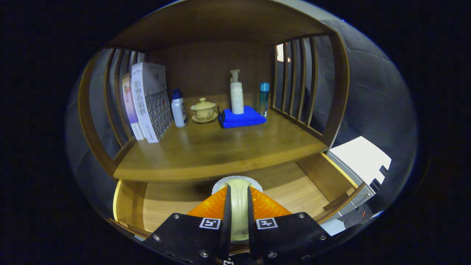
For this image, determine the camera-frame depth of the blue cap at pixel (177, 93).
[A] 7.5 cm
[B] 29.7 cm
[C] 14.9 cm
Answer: B
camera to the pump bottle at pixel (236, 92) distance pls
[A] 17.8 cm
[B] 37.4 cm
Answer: B
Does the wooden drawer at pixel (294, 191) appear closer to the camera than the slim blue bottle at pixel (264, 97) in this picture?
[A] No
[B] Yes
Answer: B
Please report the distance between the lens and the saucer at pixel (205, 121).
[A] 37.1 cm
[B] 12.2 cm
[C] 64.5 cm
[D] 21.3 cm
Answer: A
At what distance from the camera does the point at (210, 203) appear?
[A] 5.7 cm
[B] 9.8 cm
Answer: B
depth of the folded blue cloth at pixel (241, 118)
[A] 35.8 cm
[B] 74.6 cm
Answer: A
